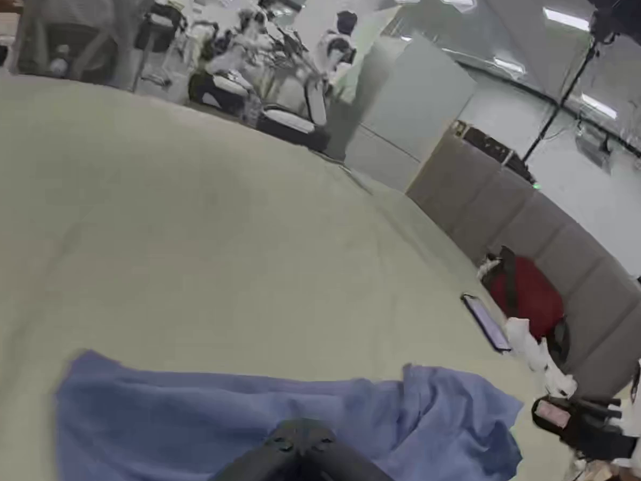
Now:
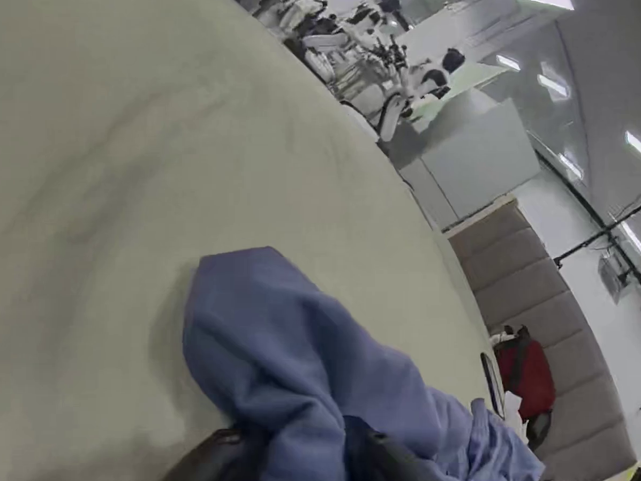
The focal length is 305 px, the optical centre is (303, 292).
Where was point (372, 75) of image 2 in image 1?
[283, 70]
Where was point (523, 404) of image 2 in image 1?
[532, 323]
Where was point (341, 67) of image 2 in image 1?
[256, 75]
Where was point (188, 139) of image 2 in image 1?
[48, 293]
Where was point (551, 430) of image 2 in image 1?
[573, 336]
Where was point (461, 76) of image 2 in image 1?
[362, 33]
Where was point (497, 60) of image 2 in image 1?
[395, 0]
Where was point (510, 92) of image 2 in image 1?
[414, 25]
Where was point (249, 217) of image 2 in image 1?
[97, 327]
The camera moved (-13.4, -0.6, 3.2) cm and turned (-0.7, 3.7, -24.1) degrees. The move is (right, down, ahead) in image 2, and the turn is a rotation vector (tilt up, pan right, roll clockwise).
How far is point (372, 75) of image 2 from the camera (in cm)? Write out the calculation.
In image 1: (283, 70)
Lens distortion: too large to triangulate
Depth by eye ~ 287.1 cm
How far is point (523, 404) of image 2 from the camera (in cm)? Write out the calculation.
In image 1: (532, 323)
Lens distortion: too large to triangulate
Depth by eye ~ 68.2 cm
